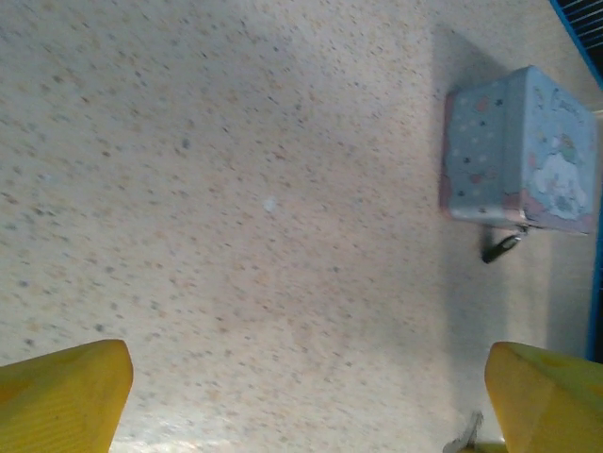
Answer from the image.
**What's the depth of the point at (551,198) in this frame? I need it in millimetres. Digits only.**
323

**I'm wondering how far the point at (45,337) is from the point at (136,330). I need it in millimetres. Digits only.**
39

**Looking at this photo, what's the depth of the point at (101,73)? I need it in millimetres. Digits only.**
179

**depth of the point at (84,217)
I need it in millimetres. Digits only.**
175

**The point at (47,184) from the point at (70,149), distance? I need it in millimetres. Digits only.**
19

